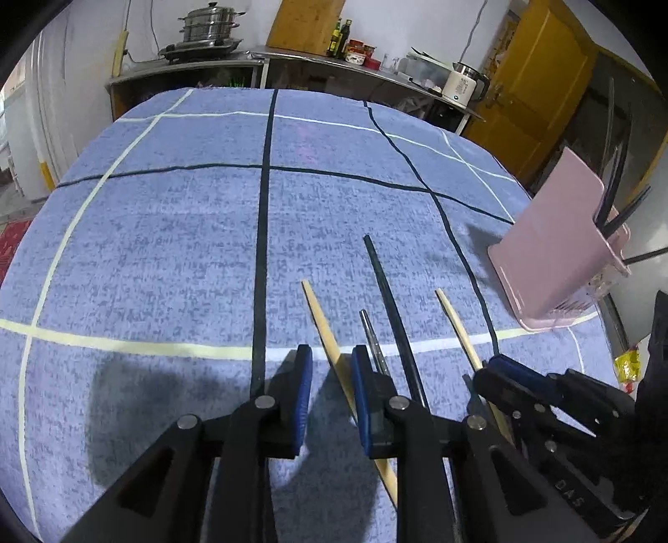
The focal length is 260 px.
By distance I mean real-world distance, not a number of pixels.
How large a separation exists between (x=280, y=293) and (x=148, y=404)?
0.09m

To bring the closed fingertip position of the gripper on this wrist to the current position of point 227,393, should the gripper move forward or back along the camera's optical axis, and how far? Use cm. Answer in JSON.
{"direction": "back", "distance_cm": 2.5}

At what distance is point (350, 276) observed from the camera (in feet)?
0.53

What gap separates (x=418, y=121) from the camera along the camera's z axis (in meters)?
0.41

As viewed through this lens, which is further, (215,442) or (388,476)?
(388,476)

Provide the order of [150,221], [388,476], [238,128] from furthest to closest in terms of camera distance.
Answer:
[238,128]
[150,221]
[388,476]

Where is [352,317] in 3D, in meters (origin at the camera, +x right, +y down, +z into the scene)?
(0.013, 0.017, 0.145)

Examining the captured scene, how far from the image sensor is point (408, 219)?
21.2cm

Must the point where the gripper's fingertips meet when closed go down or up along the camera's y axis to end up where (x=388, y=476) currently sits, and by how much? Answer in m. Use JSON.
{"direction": "down", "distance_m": 0.058}

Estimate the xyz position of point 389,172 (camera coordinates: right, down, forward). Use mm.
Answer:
(62, -121, 248)

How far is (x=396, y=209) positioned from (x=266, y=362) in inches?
6.62

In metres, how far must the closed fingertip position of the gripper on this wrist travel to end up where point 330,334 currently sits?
0.01

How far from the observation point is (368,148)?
27.4cm

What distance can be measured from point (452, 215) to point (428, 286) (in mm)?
110

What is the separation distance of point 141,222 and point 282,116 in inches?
9.53

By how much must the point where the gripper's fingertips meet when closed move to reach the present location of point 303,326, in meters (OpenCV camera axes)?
(-0.014, -0.014, 0.004)

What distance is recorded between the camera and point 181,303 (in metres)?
0.12

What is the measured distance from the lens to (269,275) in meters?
0.15

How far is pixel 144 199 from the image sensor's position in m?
0.15

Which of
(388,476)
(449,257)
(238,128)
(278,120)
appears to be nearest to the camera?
(388,476)

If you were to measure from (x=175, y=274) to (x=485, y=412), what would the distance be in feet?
0.68

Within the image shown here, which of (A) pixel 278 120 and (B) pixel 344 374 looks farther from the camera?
(A) pixel 278 120

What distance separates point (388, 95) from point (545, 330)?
1513 mm

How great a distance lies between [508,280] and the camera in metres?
0.20

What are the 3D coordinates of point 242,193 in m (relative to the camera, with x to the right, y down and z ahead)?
(-0.067, -0.071, 0.179)

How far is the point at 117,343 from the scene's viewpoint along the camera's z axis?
9.8cm

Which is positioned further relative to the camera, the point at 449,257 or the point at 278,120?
the point at 278,120
